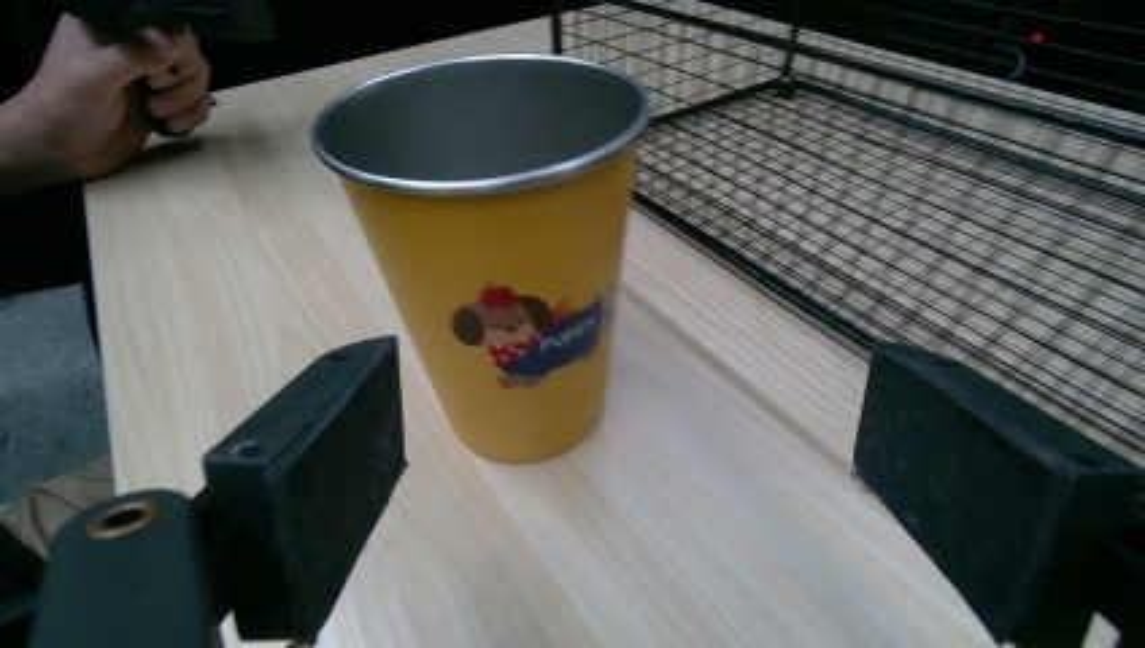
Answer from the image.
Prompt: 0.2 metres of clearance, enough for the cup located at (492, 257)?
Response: Yes

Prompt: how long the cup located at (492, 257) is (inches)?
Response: 4.4 inches

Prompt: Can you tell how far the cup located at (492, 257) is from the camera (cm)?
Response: 13.7 centimetres

